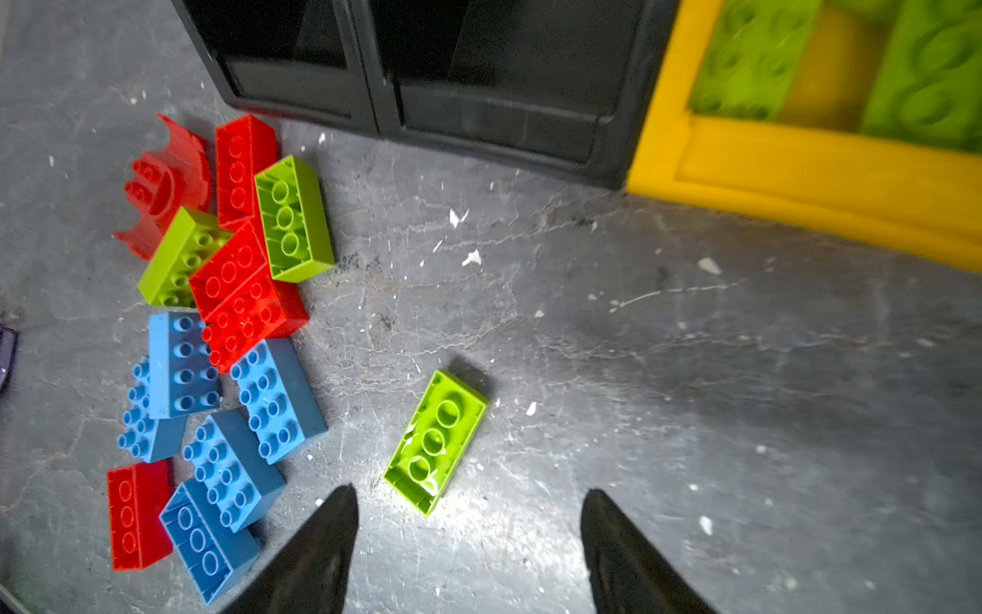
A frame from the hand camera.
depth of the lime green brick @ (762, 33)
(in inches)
It's 5.0 inches away.
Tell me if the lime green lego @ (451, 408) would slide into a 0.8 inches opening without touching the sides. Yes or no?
no
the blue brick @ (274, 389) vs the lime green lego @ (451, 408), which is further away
It would be the blue brick.
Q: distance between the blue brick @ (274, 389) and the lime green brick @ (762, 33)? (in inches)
Around 10.9 inches.
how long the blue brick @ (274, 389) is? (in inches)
That's around 2.4 inches.
